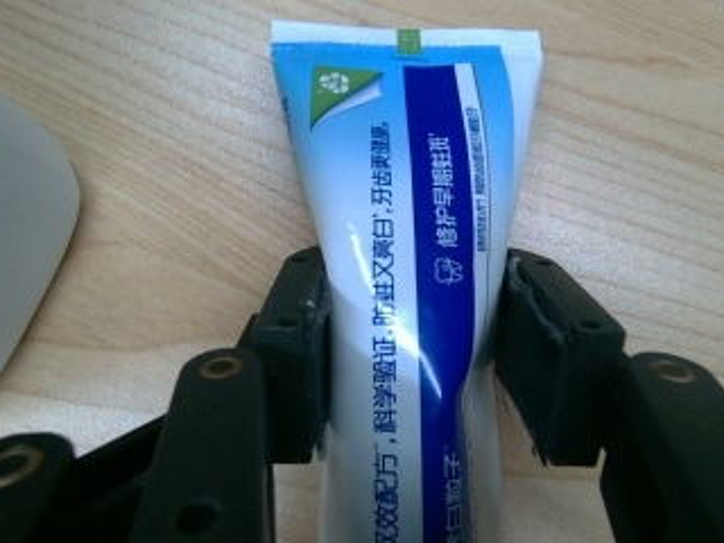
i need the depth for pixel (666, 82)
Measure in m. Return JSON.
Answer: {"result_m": 0.121}
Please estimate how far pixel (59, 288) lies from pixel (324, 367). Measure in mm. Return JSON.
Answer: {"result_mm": 69}
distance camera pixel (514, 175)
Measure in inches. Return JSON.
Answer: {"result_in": 3.4}
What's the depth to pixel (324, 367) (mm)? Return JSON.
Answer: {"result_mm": 80}
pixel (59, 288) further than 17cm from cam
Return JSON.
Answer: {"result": false}
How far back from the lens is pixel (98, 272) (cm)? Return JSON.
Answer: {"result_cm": 11.1}
